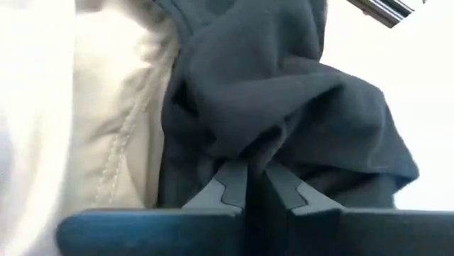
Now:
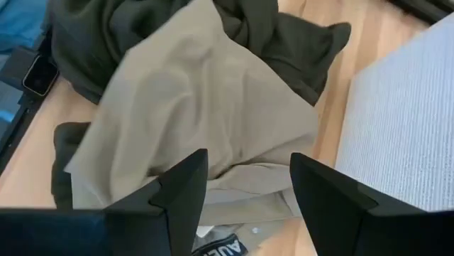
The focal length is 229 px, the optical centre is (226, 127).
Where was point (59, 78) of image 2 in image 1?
out of view
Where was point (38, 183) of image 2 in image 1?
out of view
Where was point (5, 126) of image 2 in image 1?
out of view
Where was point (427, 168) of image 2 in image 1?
out of view
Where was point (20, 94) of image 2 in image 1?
out of view
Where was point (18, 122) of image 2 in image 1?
out of view
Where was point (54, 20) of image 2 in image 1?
out of view
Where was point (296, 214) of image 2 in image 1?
out of view
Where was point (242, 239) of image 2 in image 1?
out of view
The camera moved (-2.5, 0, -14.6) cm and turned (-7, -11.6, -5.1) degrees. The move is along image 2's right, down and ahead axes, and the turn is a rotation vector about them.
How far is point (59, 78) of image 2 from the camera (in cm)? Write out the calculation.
In image 1: out of view, so can't triangulate
Estimated depth ≈ 31.2 cm
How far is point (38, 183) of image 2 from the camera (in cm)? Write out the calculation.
In image 1: out of view, so can't triangulate
Estimated depth ≈ 28.5 cm
